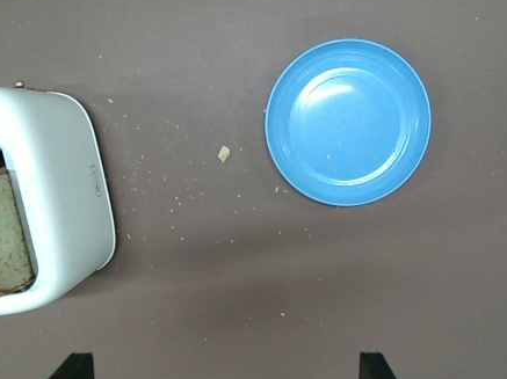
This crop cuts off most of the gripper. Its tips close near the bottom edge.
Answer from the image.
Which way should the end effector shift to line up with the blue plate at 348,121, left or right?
From what I can see, right.
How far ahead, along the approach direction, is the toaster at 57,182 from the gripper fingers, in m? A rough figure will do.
Around 0.28 metres to go.
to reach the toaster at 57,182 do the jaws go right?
No
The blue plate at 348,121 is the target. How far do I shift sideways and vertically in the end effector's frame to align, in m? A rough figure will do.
Move the gripper 0.12 metres to the right and 0.12 metres up.
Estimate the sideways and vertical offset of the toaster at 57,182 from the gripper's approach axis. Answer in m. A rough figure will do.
The alignment correction needed for the toaster at 57,182 in gripper coordinates is 0.19 metres to the left and 0.05 metres up.
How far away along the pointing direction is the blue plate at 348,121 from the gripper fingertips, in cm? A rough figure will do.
About 40 centimetres.
